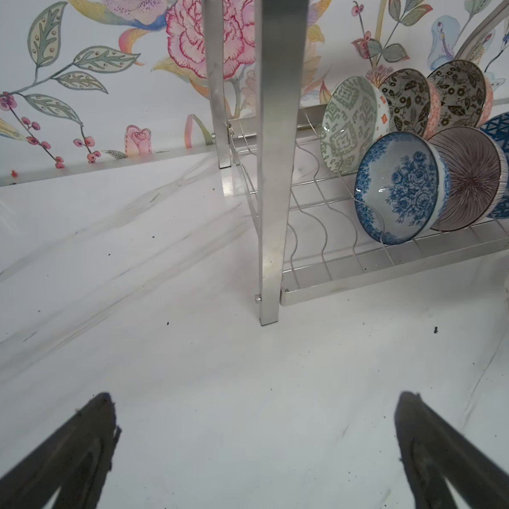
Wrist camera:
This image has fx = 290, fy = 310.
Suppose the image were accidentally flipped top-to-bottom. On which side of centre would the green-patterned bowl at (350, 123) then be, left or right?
right
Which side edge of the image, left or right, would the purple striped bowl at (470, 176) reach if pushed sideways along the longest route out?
left
